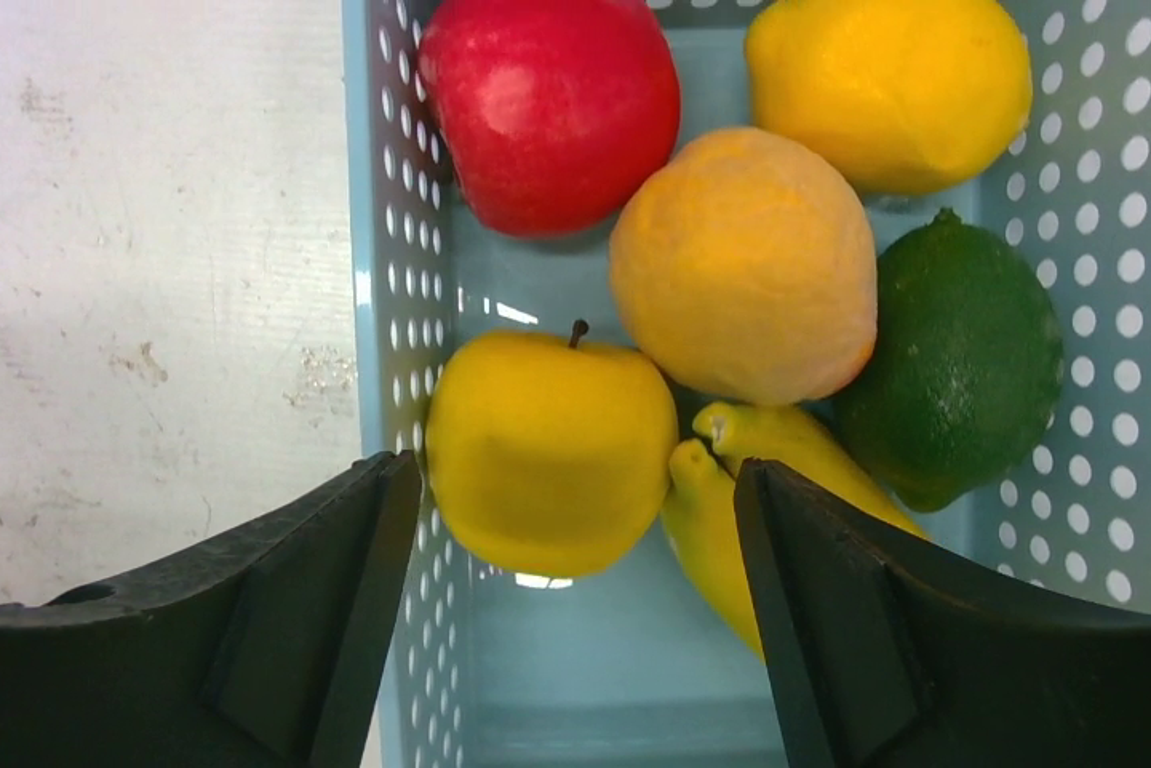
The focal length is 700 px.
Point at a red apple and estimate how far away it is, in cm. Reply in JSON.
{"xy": [549, 72], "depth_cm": 17.3}
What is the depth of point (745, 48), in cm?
20.6
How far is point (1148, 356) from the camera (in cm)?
18.1
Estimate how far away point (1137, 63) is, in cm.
18.1
